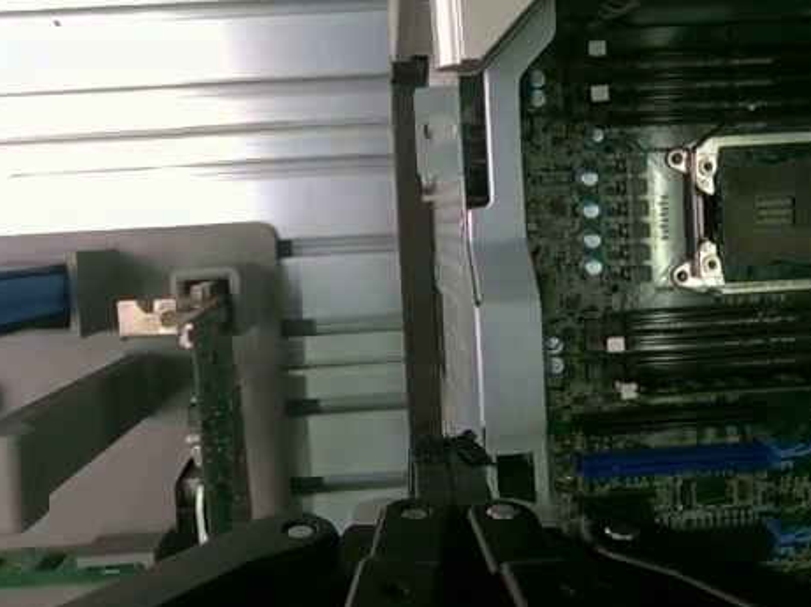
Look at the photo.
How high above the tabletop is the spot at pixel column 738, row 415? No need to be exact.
about 2 cm

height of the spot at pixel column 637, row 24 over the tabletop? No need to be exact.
about 2 cm

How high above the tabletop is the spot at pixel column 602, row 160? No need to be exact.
about 2 cm

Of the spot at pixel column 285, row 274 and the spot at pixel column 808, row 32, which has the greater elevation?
the spot at pixel column 808, row 32

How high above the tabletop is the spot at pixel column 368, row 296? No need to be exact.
about 0 cm

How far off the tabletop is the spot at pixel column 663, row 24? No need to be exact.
about 2 cm

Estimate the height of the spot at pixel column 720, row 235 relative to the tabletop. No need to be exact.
about 2 cm

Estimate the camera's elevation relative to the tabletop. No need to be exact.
about 34 cm

